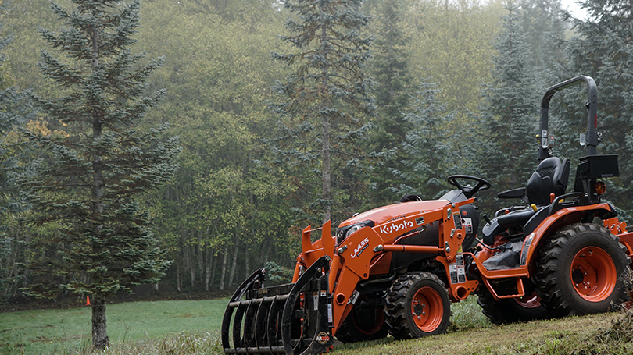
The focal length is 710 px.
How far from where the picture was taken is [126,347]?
10.6 metres

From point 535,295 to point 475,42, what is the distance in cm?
3389

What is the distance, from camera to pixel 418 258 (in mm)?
7703

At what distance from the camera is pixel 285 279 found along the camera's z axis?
90.8ft

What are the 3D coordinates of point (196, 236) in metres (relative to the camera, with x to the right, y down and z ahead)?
(-5.96, 2.92, 36.53)

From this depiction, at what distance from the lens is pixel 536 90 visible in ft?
97.6

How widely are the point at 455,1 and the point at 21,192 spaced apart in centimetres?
3078

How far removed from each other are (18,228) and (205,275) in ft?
39.0

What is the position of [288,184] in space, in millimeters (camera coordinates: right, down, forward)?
(-1103, 275, 29258)

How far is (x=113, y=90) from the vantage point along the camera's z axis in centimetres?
1827

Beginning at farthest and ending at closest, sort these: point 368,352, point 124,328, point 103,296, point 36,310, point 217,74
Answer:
1. point 217,74
2. point 36,310
3. point 124,328
4. point 103,296
5. point 368,352

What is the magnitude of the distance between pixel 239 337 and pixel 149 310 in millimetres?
20990

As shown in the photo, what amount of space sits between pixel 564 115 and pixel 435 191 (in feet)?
19.8

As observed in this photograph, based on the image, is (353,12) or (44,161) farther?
(353,12)

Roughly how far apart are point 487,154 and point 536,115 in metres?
3.26

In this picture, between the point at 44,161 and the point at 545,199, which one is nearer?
the point at 545,199

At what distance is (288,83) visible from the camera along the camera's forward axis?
26.3m

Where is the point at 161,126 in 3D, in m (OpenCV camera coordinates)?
(-4.12, -1.38, 19.40)

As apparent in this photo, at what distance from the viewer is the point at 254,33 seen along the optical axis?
3778 cm

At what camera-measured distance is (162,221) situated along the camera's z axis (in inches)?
1356

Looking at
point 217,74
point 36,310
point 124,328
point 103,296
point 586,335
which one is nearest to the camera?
point 586,335

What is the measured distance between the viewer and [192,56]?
36.2 m

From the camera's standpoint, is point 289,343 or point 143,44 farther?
point 143,44
